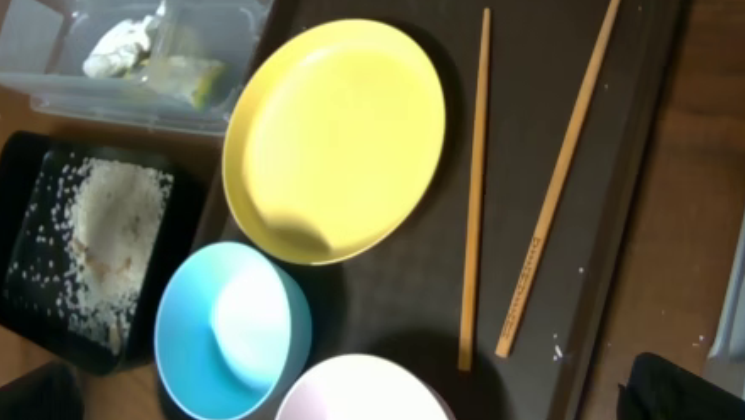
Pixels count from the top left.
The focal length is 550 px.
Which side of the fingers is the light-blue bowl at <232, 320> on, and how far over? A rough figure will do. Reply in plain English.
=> Measured sideways from the fingers, the position of the light-blue bowl at <232, 320> is 9 cm left.
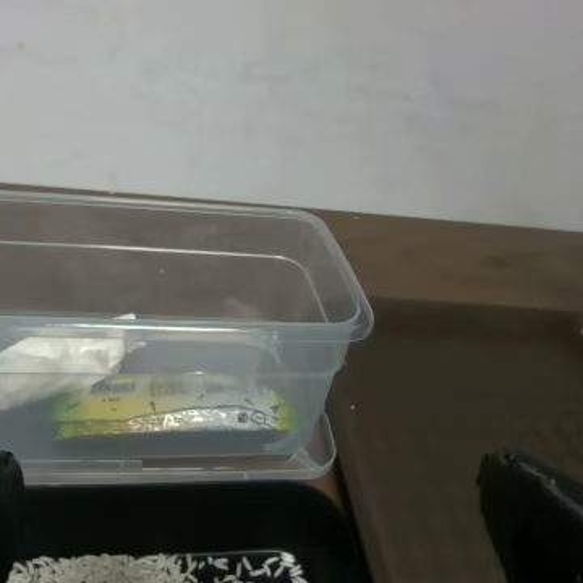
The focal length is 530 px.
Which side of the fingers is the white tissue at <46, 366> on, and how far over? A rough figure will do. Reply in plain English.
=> Measured sideways from the fingers, the position of the white tissue at <46, 366> is 9 cm left.
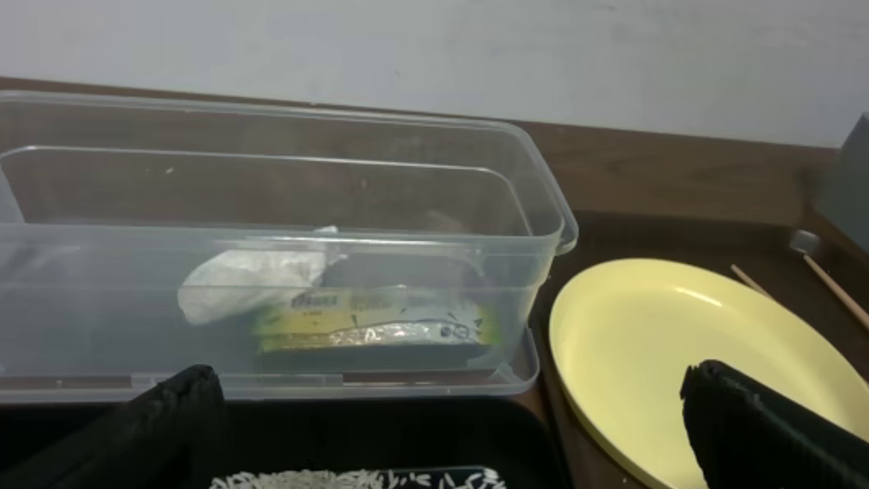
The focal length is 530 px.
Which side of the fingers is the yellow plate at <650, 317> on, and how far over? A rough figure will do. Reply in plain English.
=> Measured sideways from the fingers, the position of the yellow plate at <650, 317> is 13 cm right.
